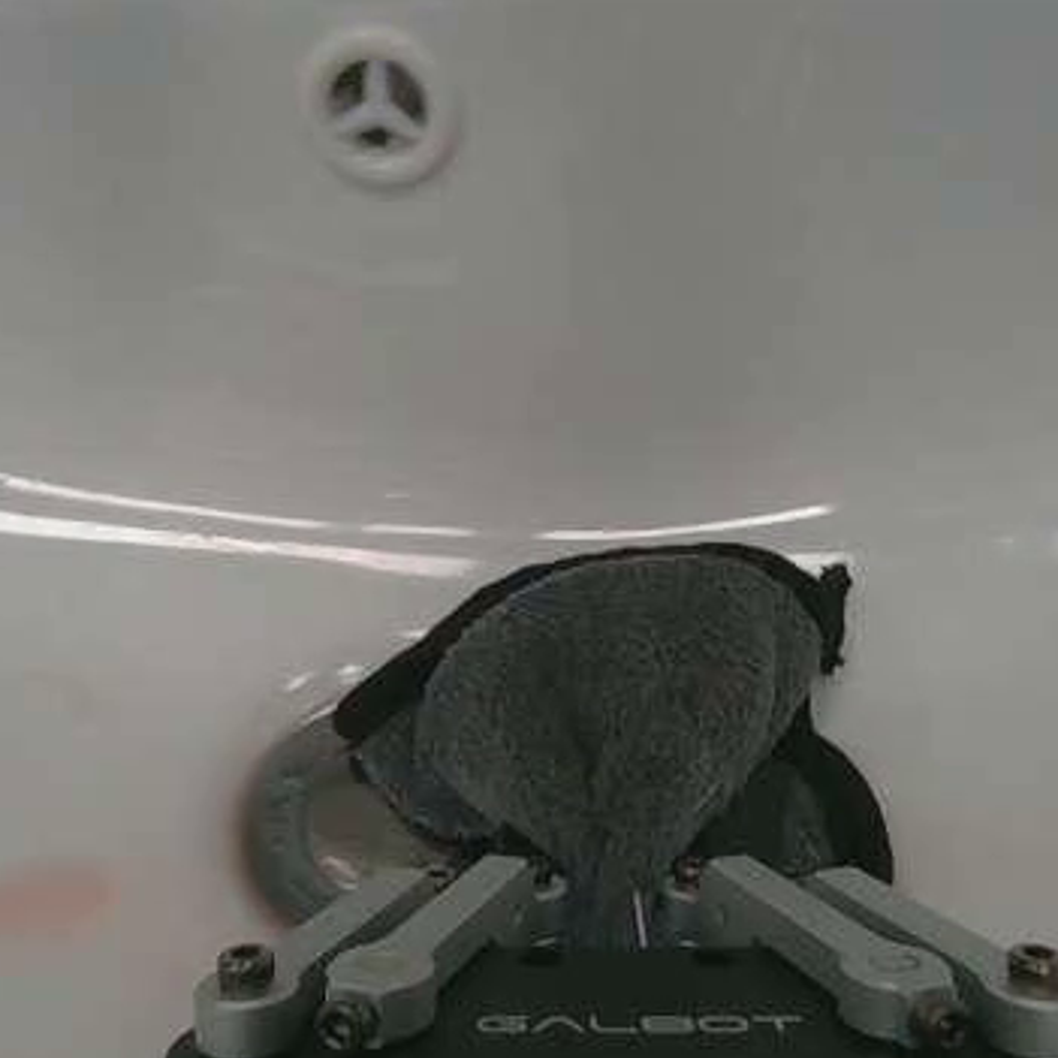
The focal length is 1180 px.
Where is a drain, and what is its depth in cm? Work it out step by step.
Pixel: (378, 97)
Endpoints: (379, 31), (379, 185)
Span in pixels = 185 - 31 = 154 px
Actual span ≈ 2.8 cm
Distance = focal length · actual span / span in pixels = 1180 · 2.8 / 154 = 21.5 cm
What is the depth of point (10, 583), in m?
0.27
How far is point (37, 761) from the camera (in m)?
0.26
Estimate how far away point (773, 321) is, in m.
0.24
